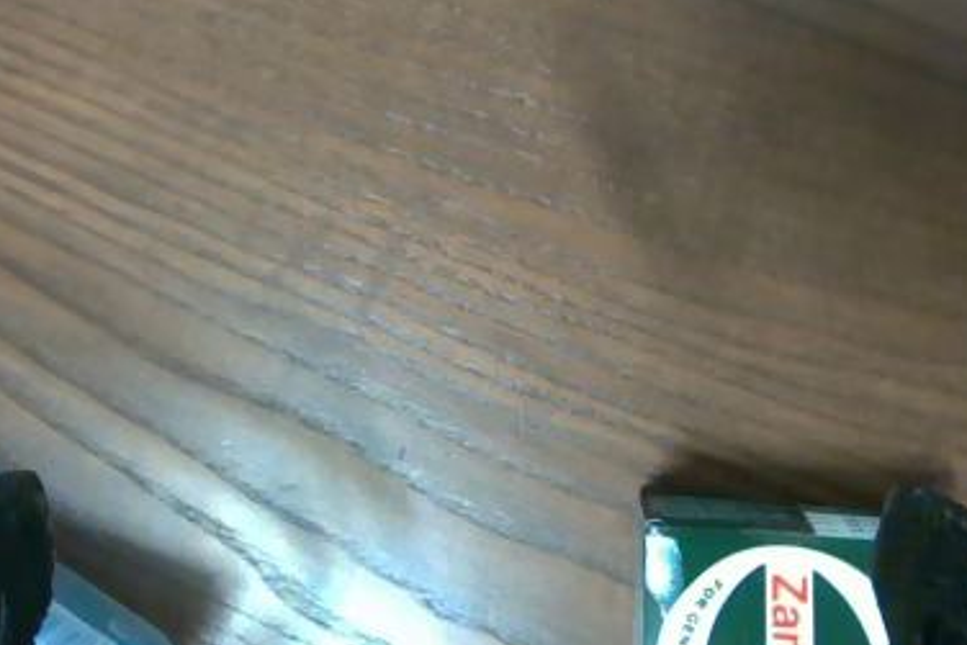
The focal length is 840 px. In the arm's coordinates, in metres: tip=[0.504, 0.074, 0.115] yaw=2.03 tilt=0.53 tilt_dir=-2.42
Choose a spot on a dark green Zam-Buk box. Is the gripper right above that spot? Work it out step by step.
Dark green Zam-Buk box: at (762, 630)
Where the gripper would land: (531, 412)
Gap right in the picture ≈ 0.052 m
Gap up in the picture ≈ -0.042 m
Picture right, in the arm's axes = (cos(yaw), sin(yaw)) = (cos(2.03), sin(2.03)) = (-0.443, 0.896)
Picture up, in the arm's axes = (-sin(yaw), cos(yaw)) = (-0.896, -0.443)
Move = gap right * picture right + gap up * picture up = 0.052 * (-0.443, 0.896) + (-0.042) * (-0.896, -0.443) = (0.015, 0.065) m
Goal = tip + move = (0.504, 0.074) + (0.015, 0.065) = (0.519, 0.139) m
Distance to move = sqrt(0.015^2 + 0.065^2) = 0.067 m
Lined up (within 0.02 m)? 0.067 >= 0.02, so no
